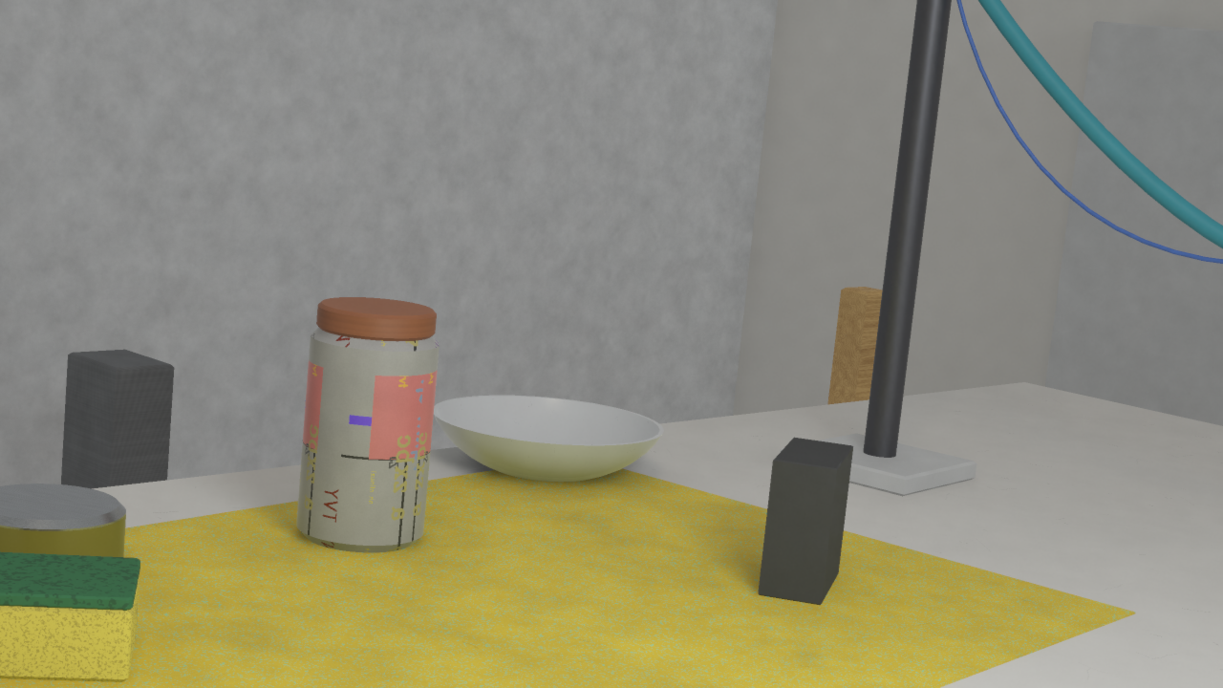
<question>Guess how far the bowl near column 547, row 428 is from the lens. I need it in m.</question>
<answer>1.464</answer>
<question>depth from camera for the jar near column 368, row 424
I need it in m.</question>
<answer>1.122</answer>
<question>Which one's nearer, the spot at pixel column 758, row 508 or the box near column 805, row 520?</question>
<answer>box near column 805, row 520</answer>
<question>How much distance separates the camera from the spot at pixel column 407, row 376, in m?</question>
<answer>1.126</answer>
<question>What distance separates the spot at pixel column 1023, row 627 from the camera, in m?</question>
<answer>1.120</answer>
